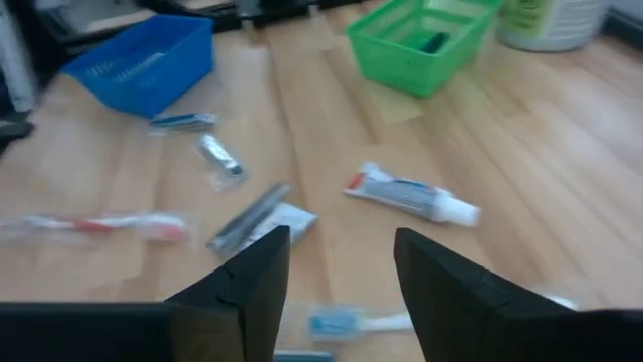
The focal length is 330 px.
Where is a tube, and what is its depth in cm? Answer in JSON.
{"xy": [408, 194], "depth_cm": 24.3}
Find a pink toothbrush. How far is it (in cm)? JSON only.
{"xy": [95, 226], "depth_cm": 28.0}
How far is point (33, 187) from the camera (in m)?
0.333
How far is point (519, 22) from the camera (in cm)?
36.4
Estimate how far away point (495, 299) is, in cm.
6.0
